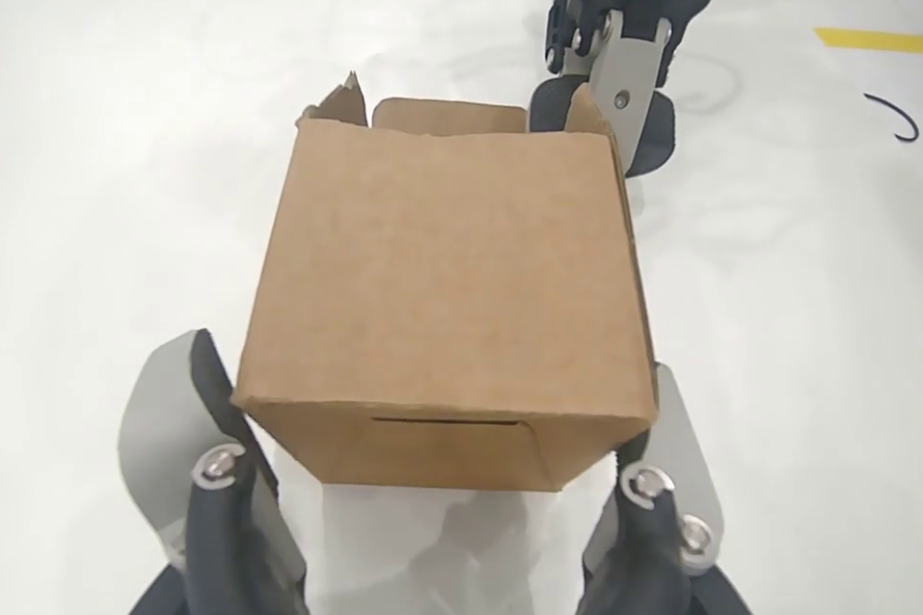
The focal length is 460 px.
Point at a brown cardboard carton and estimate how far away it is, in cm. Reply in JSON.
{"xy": [451, 274], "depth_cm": 10.0}
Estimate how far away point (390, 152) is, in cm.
11.8
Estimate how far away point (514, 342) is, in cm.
9.3
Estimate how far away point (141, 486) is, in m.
0.078
